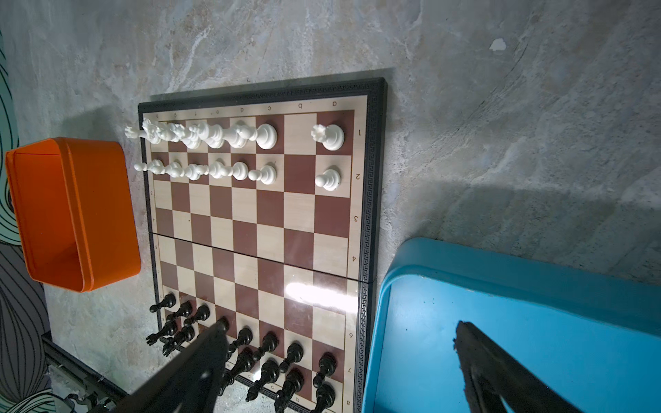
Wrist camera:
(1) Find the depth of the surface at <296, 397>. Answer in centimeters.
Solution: 23.0
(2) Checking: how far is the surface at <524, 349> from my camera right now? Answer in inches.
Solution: 6.3
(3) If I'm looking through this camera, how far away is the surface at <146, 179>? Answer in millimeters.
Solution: 284
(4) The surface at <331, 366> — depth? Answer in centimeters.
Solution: 20.3
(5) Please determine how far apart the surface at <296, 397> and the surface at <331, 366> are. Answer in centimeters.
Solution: 6.5
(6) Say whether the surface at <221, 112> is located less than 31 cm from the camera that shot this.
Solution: Yes
